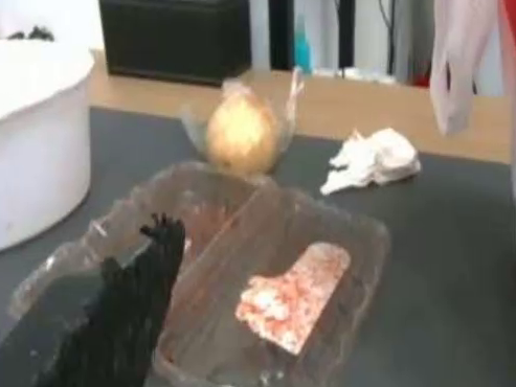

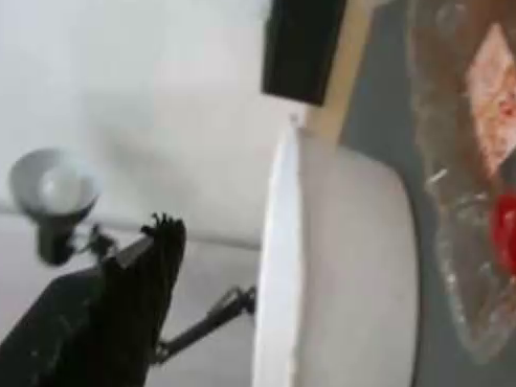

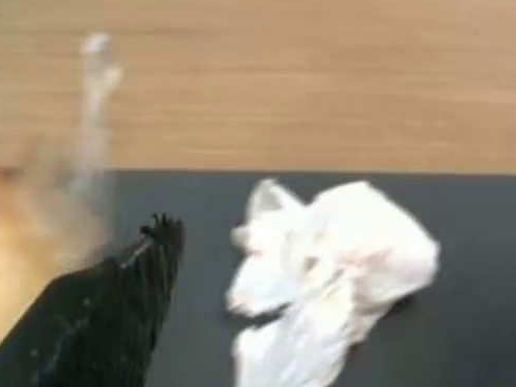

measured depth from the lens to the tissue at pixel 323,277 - 0.214 m
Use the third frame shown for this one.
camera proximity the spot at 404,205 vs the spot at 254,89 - the spot at 404,205
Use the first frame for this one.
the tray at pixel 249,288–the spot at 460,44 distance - 0.212 m
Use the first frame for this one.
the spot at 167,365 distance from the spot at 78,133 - 0.223 m
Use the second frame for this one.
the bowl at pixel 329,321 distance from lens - 0.317 m
